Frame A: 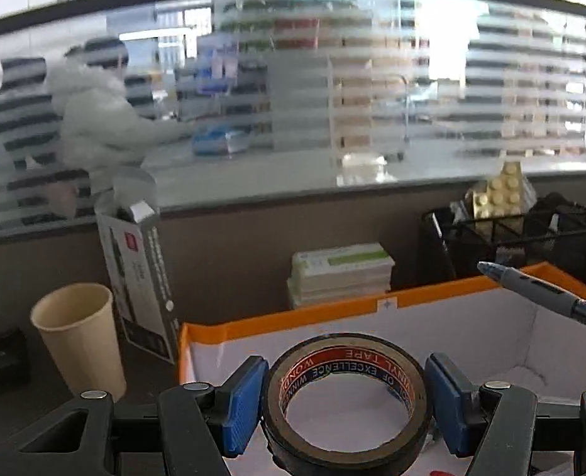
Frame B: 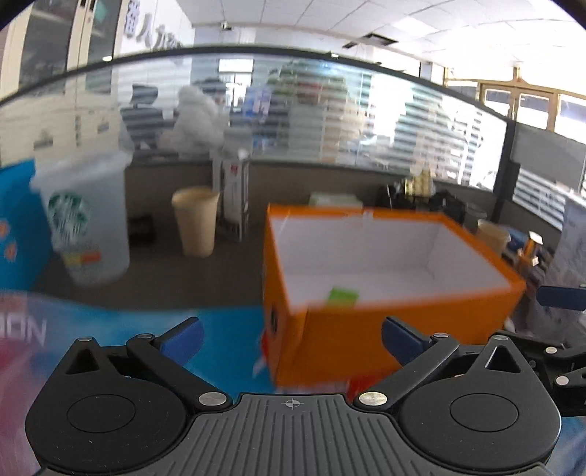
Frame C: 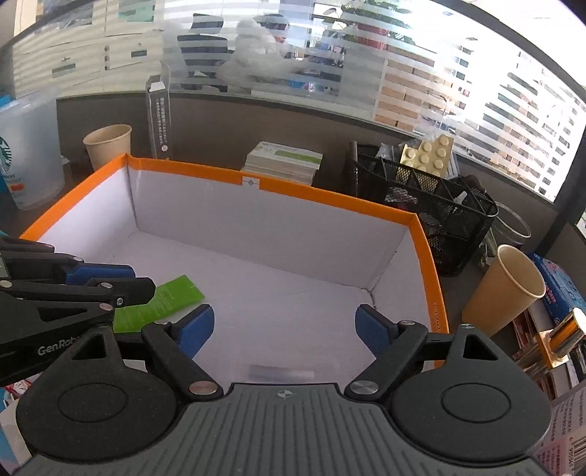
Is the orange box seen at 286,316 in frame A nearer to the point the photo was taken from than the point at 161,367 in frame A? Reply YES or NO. YES
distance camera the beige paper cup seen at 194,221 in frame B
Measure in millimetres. 389
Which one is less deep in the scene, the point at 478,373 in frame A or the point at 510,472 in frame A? point at 510,472 in frame A
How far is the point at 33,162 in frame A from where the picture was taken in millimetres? 415
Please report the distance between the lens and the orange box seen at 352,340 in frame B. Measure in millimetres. 208
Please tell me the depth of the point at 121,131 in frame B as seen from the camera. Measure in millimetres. 405
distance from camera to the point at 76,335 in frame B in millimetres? 234
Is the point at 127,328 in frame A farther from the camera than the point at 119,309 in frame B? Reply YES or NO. YES
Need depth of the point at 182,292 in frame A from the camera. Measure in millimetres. 479
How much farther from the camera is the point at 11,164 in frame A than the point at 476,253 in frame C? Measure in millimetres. 59
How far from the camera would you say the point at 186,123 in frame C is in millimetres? 378
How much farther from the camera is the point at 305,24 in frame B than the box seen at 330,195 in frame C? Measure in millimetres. 3111
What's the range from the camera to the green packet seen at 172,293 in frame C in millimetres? 232
